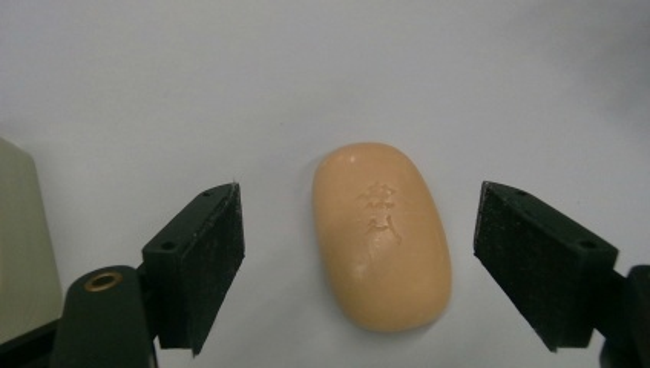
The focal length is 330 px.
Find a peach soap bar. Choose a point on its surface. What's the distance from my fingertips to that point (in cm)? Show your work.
Where the fingertips would meet: at (353, 206), depth ≈ 11.4 cm
Peach soap bar: at (382, 233), depth ≈ 14.1 cm
Ahead = object depth - fingertip depth = 14.1 - 11.4 = 2.7 cm
Right of the fingertips ≈ 1.5 cm
Down from the fingertips ≈ 1.3 cm
Total distance = sqrt(ahead^2 + right^2 + down^2) = sqrt(2.7^2 + 1.5^2 + 1.3^2) = 3.4 cm
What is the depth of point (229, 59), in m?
0.232
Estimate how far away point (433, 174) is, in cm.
18.6
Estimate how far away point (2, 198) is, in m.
0.148
